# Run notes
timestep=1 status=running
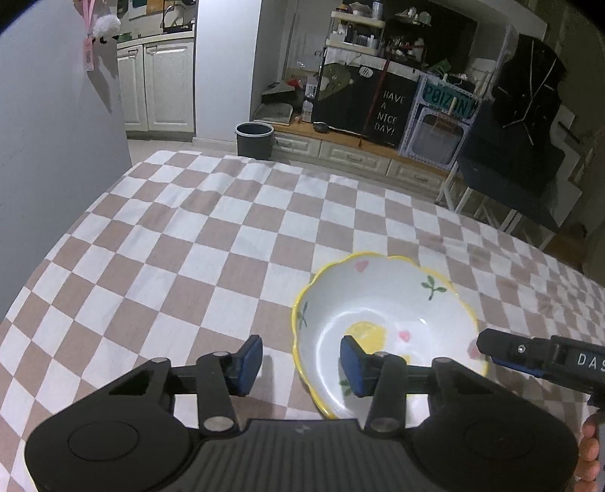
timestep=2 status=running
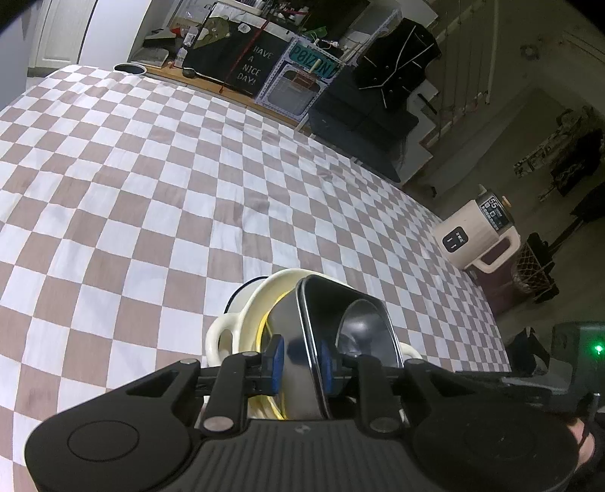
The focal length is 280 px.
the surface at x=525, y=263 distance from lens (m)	1.54
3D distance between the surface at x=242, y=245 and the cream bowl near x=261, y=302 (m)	0.13
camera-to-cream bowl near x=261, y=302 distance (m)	0.22
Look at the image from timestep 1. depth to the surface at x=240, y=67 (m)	1.44
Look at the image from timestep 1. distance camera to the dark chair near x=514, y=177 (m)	1.47
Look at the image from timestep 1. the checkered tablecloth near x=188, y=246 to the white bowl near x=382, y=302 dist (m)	0.19
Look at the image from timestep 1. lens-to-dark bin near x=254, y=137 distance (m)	1.59
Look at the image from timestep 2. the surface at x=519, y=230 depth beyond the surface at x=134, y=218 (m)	1.80
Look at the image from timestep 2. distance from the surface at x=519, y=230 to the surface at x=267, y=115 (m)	2.44
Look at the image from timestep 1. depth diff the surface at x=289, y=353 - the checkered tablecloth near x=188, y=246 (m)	-0.05
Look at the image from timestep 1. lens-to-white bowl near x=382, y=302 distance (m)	0.23
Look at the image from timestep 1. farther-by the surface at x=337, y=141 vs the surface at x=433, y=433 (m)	1.69
